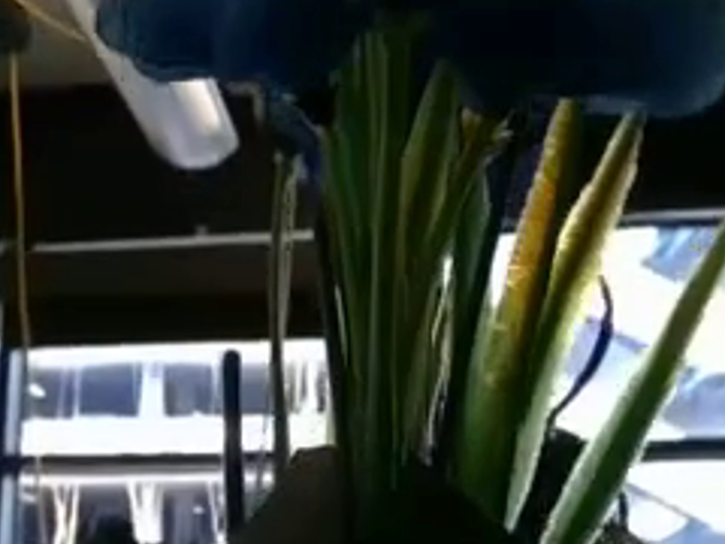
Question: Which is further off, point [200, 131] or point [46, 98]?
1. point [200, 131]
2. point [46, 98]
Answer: 2. point [46, 98]

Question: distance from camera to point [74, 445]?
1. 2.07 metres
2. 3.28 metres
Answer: 2. 3.28 metres

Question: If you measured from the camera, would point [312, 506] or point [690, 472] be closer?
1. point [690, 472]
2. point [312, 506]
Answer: 2. point [312, 506]

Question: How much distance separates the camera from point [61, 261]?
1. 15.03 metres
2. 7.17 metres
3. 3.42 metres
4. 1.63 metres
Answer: 3. 3.42 metres

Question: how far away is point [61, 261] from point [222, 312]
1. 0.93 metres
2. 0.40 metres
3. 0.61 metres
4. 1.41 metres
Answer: 3. 0.61 metres

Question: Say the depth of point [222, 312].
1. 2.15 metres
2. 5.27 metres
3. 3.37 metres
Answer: 3. 3.37 metres

